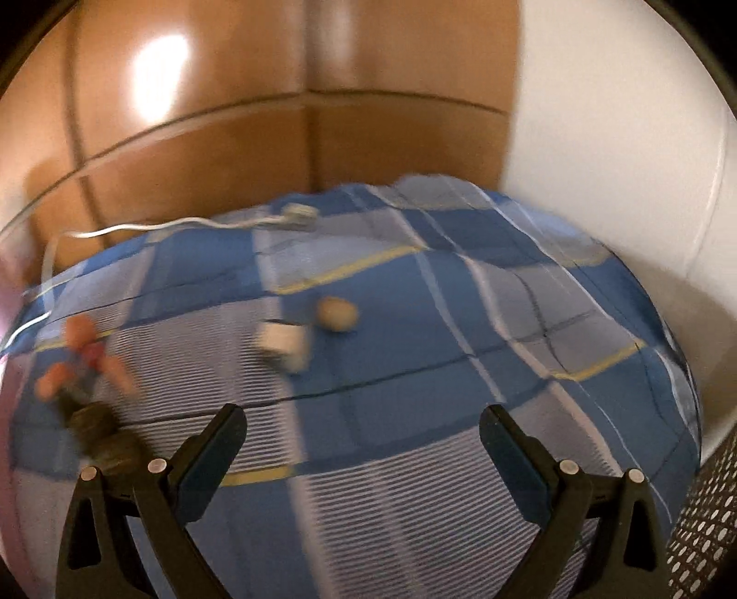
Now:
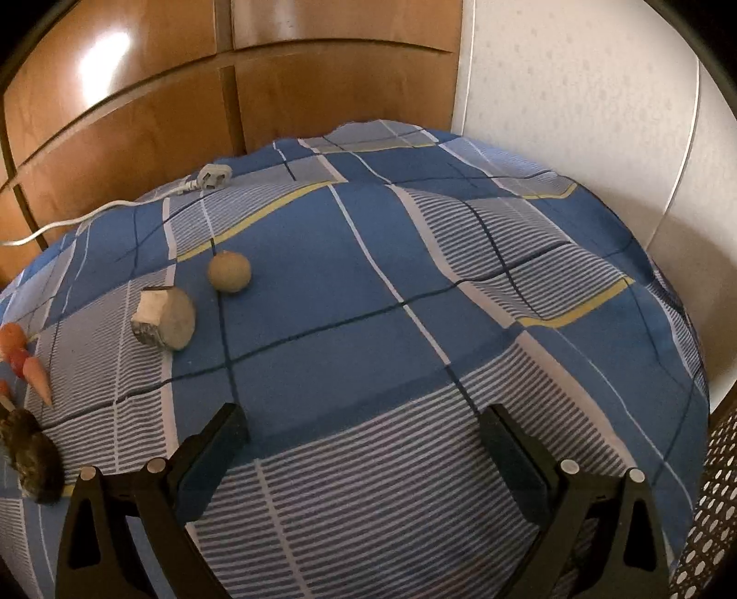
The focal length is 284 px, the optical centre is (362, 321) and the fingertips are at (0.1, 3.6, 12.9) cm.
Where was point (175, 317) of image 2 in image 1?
[300, 349]
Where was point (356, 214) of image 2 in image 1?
[436, 278]
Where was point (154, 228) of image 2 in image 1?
[245, 256]
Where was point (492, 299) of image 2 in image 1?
[533, 355]
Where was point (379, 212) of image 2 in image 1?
[453, 277]
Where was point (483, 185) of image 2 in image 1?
[530, 252]
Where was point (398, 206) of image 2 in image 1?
[466, 273]
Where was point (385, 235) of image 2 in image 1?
[456, 298]
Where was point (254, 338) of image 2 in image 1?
[361, 372]
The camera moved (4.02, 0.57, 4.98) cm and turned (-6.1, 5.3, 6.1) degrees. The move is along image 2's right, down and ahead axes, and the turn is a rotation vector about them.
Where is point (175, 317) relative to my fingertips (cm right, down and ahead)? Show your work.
Same point in image 1: (300, 349)
Lens distortion: too large to triangulate
Depth by eye ~ 12.1 cm
Right of the camera ~ -9.4 cm
Down from the camera ~ -0.2 cm
Offset = (right, down, depth) - fingertips = (-9.4, -0.2, 12.1) - (0.1, 3.6, 12.9) = (-9.5, -3.8, -0.8) cm
If I closed now, would that point be between the fingertips? no
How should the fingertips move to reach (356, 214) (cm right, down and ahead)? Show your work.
Same point in image 1: (436, 278)
Lens distortion: too large to triangulate
Depth by eye ~ 17.8 cm
Right of the camera ~ -0.4 cm
Down from the camera ~ -7.1 cm
Offset = (right, down, depth) - fingertips = (-0.4, -7.1, 17.8) - (0.1, 3.6, 12.9) = (-0.5, -10.7, 4.9) cm
If I closed now, would that point be between the fingertips? no
